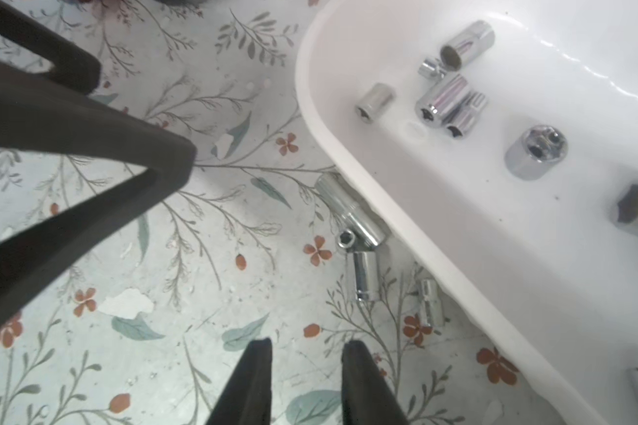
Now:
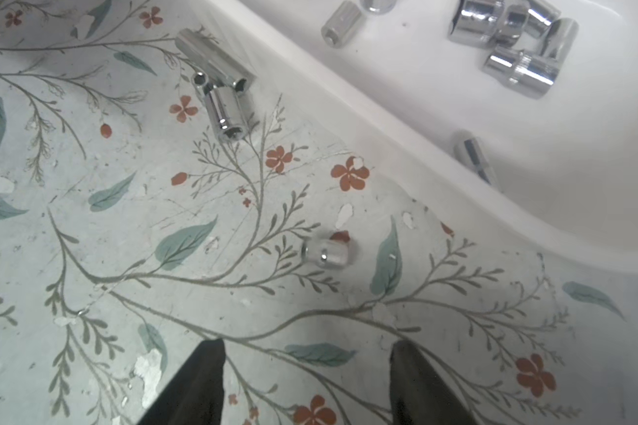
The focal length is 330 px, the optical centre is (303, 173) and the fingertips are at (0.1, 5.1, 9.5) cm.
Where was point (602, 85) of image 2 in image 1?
out of view
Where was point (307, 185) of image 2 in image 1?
[450, 367]
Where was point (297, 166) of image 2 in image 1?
[437, 341]
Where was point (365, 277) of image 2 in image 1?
out of view
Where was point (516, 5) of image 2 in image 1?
out of view
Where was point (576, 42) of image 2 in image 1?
out of view
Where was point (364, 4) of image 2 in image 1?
[509, 165]
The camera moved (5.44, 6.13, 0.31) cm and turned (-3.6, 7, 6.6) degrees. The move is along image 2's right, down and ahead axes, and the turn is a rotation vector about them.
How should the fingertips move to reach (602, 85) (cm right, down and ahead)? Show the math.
Match in image 1: out of view, so can't triangulate
Depth by eye ≈ 16.1 cm
Right of the camera ≈ 14.6 cm
Down from the camera ≈ -4.0 cm
Offset = (right, down, depth) − fingertips = (14.6, -4.0, 16.1) − (0.1, 5.1, 9.5) = (14.5, -9.1, 6.6) cm
Between the fingers? no
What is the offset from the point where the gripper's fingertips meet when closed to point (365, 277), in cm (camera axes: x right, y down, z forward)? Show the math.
Match in image 1: out of view, so can't triangulate
Depth by eye ≈ 14.8 cm
Right of the camera ≈ 2.8 cm
Down from the camera ≈ 4.4 cm
Offset = (right, down, depth) − fingertips = (2.8, 4.4, 14.8) − (0.1, 5.1, 9.5) = (2.7, -0.7, 5.3) cm
Between the fingers? no
